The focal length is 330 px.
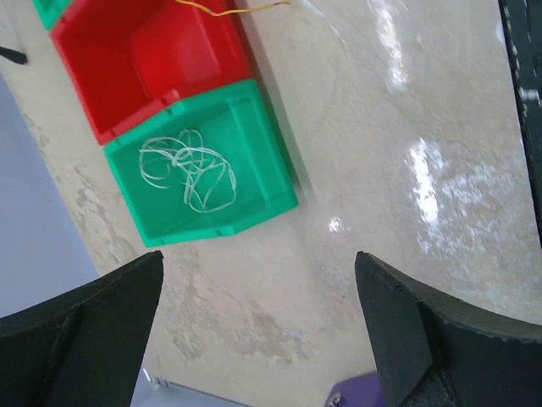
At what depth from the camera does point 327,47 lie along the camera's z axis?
26.7 centimetres

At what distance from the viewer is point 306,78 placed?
0.28m

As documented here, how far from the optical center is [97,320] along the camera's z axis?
9.4cm

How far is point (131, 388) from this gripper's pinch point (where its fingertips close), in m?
0.07

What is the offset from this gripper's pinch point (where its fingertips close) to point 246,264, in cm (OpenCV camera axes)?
(-3.0, 4.9, 26.4)

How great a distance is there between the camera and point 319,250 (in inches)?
13.52

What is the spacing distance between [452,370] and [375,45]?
23.9 cm

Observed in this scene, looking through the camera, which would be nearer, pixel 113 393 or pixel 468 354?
pixel 468 354

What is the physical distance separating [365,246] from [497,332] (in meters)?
0.25

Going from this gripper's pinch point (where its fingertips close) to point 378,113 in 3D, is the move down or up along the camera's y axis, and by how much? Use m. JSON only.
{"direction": "up", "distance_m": 0.099}

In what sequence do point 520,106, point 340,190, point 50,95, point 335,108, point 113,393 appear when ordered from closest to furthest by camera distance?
point 113,393 < point 520,106 < point 335,108 < point 340,190 < point 50,95

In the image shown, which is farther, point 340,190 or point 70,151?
point 70,151

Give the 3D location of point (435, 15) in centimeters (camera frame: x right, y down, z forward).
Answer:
(10.8, -12.9, 22.1)

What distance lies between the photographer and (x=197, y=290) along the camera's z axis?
1.601 feet

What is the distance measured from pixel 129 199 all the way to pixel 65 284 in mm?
413

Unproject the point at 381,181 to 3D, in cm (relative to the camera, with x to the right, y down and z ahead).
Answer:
(9.0, -2.1, 28.3)

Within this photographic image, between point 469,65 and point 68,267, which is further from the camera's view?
point 68,267

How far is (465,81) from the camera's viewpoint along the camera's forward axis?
22.6cm

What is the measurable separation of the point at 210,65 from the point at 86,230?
44.6cm

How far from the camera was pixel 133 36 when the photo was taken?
14.55 inches

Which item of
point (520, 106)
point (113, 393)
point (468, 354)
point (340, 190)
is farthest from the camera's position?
point (340, 190)

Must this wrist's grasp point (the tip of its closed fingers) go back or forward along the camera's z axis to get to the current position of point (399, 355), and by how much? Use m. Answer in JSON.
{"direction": "back", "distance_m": 0.049}

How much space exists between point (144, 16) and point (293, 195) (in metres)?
0.25

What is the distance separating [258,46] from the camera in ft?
0.98

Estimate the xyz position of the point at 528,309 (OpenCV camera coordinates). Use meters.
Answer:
(0.198, 0.081, 0.256)

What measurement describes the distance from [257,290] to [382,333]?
0.31m

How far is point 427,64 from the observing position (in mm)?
234
